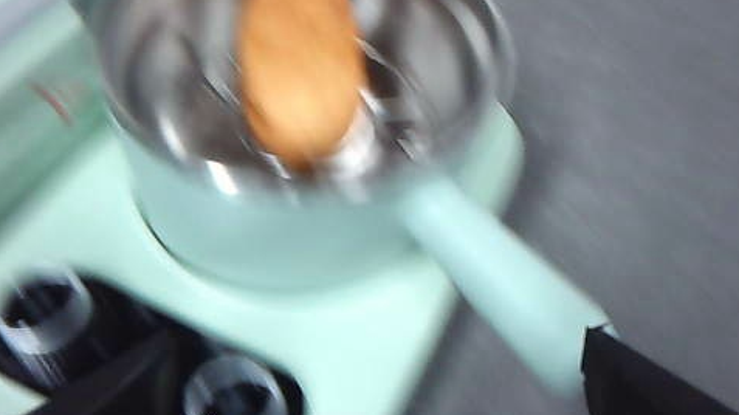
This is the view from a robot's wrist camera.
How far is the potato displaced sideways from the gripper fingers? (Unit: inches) 1.1 inches left
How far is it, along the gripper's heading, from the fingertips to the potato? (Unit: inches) 6.2 inches
